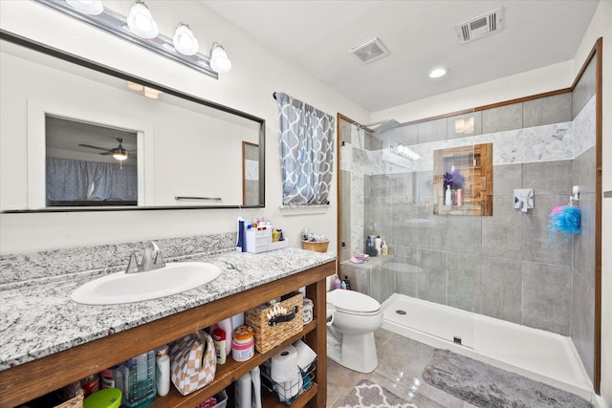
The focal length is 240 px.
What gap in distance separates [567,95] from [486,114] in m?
0.55

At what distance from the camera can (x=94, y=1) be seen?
1001 millimetres

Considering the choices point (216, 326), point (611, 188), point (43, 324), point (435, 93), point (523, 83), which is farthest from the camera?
point (435, 93)

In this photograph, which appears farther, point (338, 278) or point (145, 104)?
point (338, 278)

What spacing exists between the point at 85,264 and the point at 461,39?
8.56 ft

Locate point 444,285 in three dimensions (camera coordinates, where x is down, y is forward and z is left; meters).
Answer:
(0.87, 2.58, -1.48)

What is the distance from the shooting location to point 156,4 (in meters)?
1.26

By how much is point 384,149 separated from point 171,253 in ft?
8.03

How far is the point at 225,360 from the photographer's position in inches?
40.8

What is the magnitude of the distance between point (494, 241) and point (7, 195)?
332 cm

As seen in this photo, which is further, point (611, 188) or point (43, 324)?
point (611, 188)

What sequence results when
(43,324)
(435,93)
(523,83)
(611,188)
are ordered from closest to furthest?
1. (43,324)
2. (611,188)
3. (523,83)
4. (435,93)

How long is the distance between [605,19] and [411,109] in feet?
5.04

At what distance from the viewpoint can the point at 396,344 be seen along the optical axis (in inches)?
83.3

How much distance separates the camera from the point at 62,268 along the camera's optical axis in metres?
0.98

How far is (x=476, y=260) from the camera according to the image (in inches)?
95.3

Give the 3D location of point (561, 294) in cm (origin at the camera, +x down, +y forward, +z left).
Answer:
(78, 206, -220)

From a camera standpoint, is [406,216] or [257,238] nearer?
[257,238]

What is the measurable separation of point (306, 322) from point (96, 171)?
50.1 inches

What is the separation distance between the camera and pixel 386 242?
9.34 feet

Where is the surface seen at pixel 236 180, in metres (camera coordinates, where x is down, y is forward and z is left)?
(-0.16, 1.59, 0.46)

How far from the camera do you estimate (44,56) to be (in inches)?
37.8

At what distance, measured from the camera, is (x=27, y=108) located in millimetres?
921
